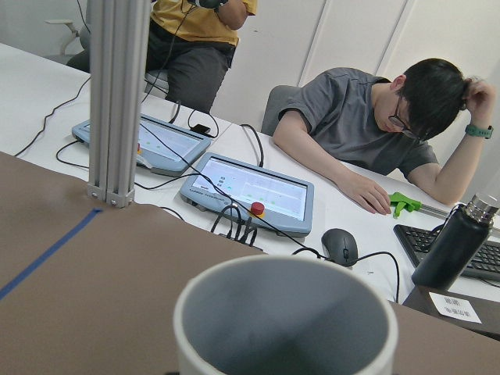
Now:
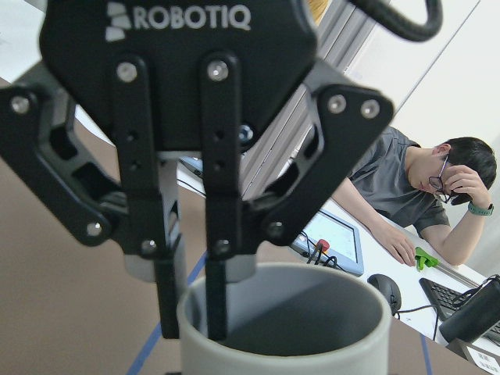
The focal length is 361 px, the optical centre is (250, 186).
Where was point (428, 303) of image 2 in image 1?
[401, 251]
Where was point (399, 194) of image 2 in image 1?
[371, 139]
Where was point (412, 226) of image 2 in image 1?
[397, 171]
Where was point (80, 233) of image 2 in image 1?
out of view
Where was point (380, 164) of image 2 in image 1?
[341, 110]
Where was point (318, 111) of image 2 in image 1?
out of view
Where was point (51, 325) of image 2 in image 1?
out of view
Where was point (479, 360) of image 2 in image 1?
[444, 306]
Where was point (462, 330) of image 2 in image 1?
[435, 274]
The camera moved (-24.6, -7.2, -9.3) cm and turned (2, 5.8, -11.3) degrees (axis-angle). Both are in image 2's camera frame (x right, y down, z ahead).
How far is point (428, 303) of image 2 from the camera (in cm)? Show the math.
Same point in image 1: (401, 251)
Lens distortion: small
Without the rotation = (401, 251) rotated by (-2, -5.8, 11.3) degrees = (345, 286)
Shift in x = 345 - 428 = -83 px
Pixels from centre = 345 - 250 = 95 px
Depth = (focal length × move right - pixels from centre × move ahead) / shift = (361 × (-24.6) - 95 × (-9.3)) / (-83) = (-8880.6 - (-883.5)) / (-83) = -7997.1 / (-83) = 96.4 cm
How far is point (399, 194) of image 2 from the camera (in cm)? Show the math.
Same point in image 1: (371, 139)
Lens distortion: small
Without the rotation = (371, 139) rotated by (-2, -5.8, 11.3) degrees = (337, 173)
Shift in x = 337 - 399 = -62 px
Pixels from centre = 337 - 250 = 87 px
Depth = (focal length × move right - pixels from centre × move ahead) / shift = (361 × (-24.6) - 87 × (-9.3)) / (-62) = (-8880.6 - (-809.1)) / (-62) = -8071.5 / (-62) = 130.2 cm
